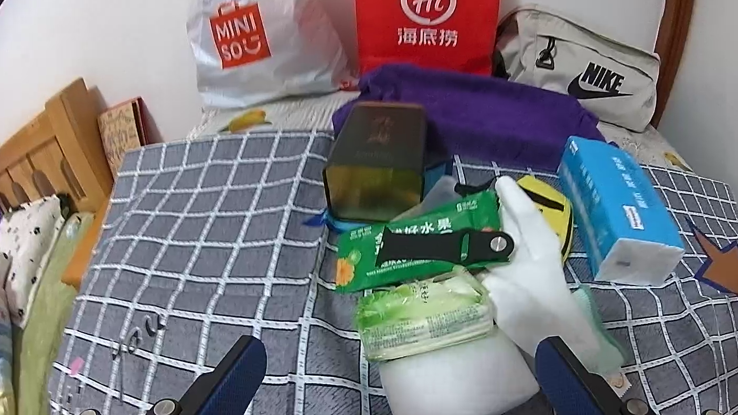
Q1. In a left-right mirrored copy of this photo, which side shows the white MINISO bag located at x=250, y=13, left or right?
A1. Right

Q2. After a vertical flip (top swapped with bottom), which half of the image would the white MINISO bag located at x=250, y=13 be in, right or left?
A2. Left

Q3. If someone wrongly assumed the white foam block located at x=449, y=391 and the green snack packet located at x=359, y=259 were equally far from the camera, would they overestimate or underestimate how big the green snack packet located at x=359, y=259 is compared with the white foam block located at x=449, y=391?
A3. Underestimate

